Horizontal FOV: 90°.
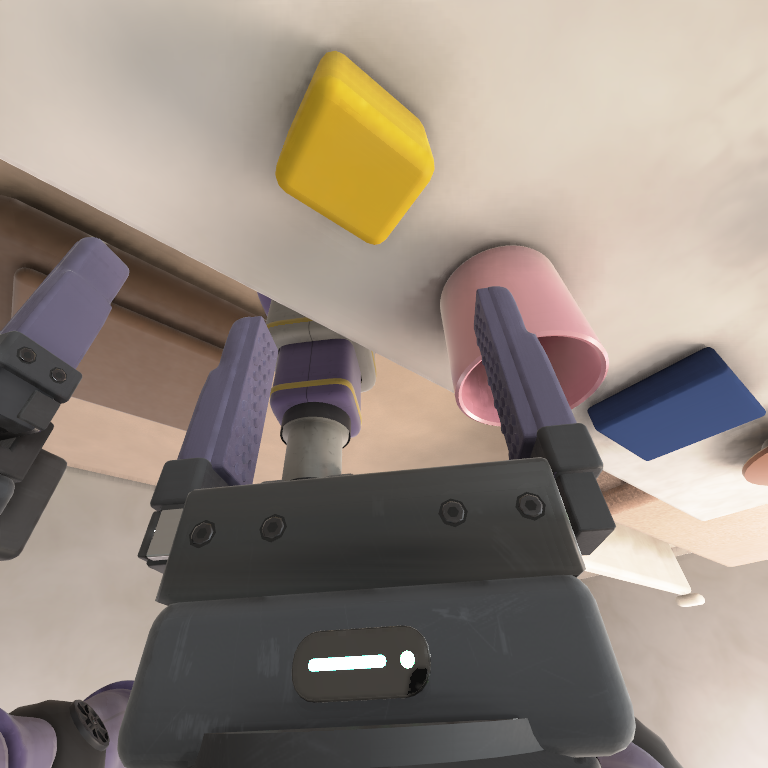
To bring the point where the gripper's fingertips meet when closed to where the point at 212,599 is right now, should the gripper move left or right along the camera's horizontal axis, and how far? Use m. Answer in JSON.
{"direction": "left", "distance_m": 0.023}

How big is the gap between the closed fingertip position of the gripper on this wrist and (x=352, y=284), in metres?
0.160

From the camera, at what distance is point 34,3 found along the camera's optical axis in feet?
0.536

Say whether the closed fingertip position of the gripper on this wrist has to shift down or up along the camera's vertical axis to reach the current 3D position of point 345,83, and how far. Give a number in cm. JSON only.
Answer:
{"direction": "up", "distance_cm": 9.4}

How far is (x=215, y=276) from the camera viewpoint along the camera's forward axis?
52.96 inches

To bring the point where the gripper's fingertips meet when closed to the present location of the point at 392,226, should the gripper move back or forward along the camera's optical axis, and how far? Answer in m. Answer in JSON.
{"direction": "forward", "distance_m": 0.057}

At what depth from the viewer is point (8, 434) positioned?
11.1 centimetres

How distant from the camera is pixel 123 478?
8.094 ft

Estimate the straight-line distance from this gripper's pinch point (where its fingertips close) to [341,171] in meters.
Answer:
0.079

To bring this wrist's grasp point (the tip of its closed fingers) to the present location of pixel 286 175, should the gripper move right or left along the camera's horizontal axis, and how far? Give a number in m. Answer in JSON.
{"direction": "left", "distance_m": 0.038}

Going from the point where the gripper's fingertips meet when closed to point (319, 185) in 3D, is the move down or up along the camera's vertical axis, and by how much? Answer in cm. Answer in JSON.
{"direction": "up", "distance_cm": 6.6}

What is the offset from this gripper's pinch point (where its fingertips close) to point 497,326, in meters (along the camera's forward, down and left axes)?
(-0.021, 0.005, -0.036)

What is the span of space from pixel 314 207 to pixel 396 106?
0.062 meters

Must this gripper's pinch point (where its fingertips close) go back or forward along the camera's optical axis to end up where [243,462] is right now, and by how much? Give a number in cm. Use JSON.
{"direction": "back", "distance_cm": 2.9}

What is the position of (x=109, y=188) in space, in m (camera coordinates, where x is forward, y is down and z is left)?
(0.222, -0.114, 0.160)

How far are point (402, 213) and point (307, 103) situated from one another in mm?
58

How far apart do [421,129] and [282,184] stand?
0.073 m

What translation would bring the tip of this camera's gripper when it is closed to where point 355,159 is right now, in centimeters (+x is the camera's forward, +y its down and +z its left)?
(3.1, -7.3, 0.8)

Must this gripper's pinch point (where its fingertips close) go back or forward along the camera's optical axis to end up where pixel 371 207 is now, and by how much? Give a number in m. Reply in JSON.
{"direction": "forward", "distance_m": 0.047}

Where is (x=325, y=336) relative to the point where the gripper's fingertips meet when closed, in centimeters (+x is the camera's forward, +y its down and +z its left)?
(57.0, -6.6, 10.3)
